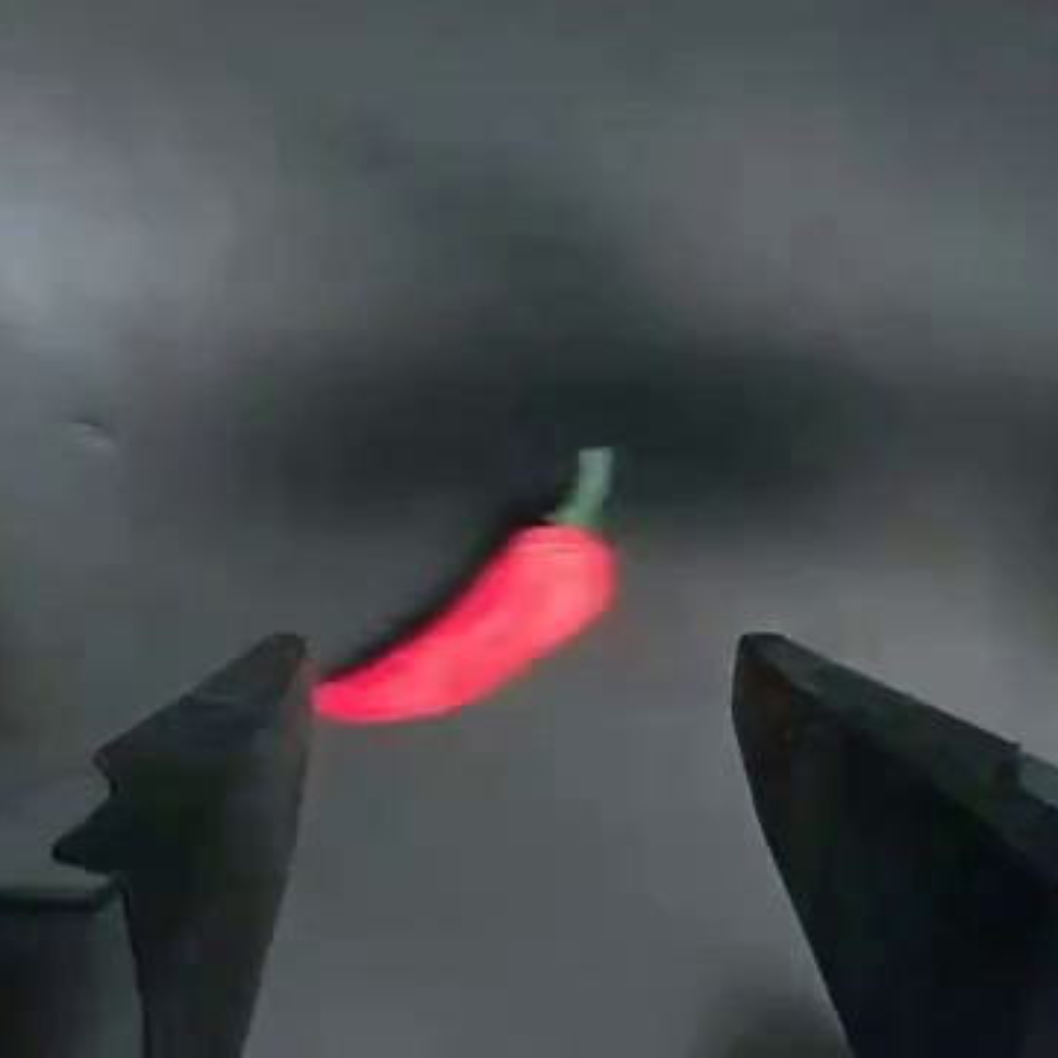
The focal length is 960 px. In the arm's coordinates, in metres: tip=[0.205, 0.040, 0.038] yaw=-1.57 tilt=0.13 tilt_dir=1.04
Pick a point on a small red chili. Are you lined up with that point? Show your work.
Small red chili: at (477, 624)
Spot straight below the gripper: (555, 582)
Offset right in the image: about -0.012 m
Offset up in the image: about -0.008 m
Image right, in the arm's axes = (cos(yaw), sin(yaw)) = (cos(-1.57), sin(-1.57)) = (0.001, -1.000)
Image up, in the arm's axes = (-sin(yaw), cos(yaw)) = (1.000, 0.001)
Move = offset right * image right + offset up * image up = -0.012 * (0.001, -1.000) + (-0.008) * (1.000, 0.001) = (-0.008, 0.012) m
Target = tip + move = (0.205, 0.040) + (-0.008, 0.012) = (0.197, 0.052) m
Distance to move = sqrt((-0.008)^2 + 0.012^2) = 0.014 m
Lined up (within 0.02 m)? 0.014 < 0.02, so yes
